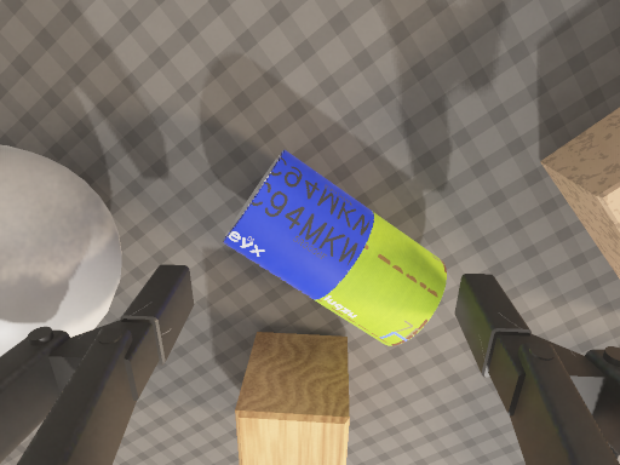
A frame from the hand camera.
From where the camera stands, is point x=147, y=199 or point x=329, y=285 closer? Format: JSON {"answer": "point x=329, y=285"}
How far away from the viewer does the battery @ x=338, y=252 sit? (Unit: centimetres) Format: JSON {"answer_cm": 11.4}
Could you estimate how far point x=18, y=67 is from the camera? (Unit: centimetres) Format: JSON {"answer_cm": 13.0}
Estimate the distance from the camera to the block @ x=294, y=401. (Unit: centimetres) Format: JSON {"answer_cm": 13.4}
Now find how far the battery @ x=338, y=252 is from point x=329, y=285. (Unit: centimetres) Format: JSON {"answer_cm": 1.0}
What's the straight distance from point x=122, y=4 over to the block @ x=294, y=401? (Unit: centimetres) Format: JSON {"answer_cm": 13.0}
